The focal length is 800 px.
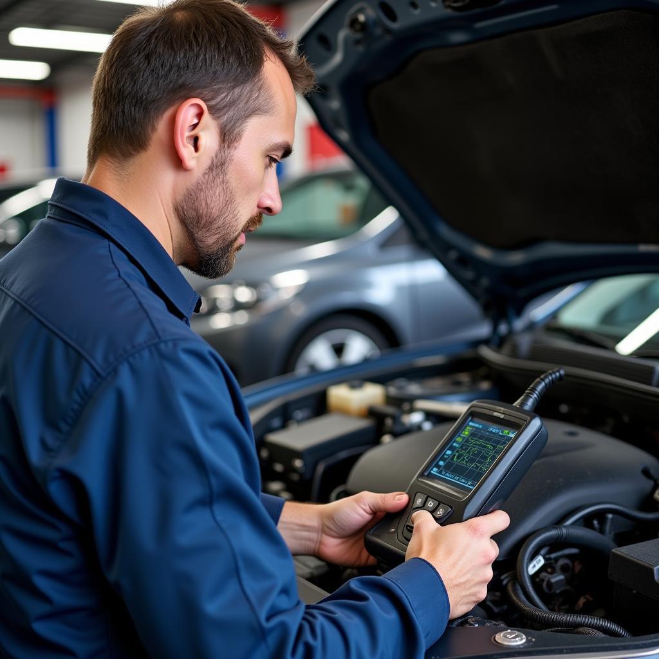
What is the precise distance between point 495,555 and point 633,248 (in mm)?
988

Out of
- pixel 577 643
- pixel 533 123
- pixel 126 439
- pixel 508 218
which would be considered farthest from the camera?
pixel 508 218

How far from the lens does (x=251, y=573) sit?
89 centimetres

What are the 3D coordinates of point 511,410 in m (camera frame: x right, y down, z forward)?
(0.30, 0.13, 1.31)

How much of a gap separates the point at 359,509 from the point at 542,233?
970 millimetres

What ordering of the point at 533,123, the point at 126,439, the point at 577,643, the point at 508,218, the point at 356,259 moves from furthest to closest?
the point at 356,259 > the point at 508,218 > the point at 533,123 > the point at 577,643 > the point at 126,439

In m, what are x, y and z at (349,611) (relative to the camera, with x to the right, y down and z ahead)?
(0.03, 0.35, 1.00)

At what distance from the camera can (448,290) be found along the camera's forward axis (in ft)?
14.6

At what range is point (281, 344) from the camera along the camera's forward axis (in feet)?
13.0

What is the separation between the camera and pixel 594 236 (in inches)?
75.9

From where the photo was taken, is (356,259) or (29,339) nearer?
(29,339)

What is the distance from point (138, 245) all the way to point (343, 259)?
10.7ft

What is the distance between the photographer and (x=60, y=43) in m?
13.3

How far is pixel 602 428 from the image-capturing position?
5.82 ft

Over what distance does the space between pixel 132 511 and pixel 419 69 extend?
123cm

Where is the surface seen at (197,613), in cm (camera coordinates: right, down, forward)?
(-14, 30, 86)

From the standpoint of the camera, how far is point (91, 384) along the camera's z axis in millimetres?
891

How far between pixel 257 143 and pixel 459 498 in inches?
24.0

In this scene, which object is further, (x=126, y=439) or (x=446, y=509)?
(x=446, y=509)

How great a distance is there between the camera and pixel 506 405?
134cm

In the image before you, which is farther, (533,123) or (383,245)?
(383,245)

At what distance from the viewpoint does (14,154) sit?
18.4 metres

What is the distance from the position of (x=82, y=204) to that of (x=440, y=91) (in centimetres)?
98
